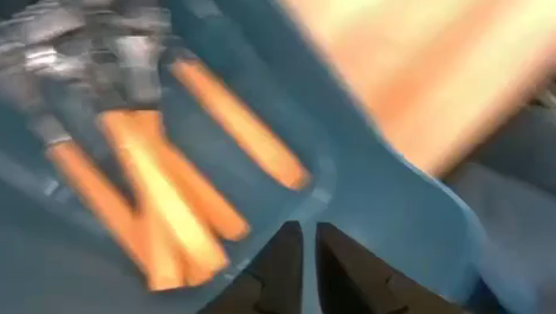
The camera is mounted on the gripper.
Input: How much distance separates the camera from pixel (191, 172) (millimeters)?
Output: approximately 237 mm
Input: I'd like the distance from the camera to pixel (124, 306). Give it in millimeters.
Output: approximately 263 mm
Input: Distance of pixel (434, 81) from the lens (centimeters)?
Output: approximately 27.3 cm
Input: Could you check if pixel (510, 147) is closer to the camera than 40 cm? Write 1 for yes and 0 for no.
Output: 1
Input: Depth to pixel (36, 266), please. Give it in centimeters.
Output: approximately 24.1 cm
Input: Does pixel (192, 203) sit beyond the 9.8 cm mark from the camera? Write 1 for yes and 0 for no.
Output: 1
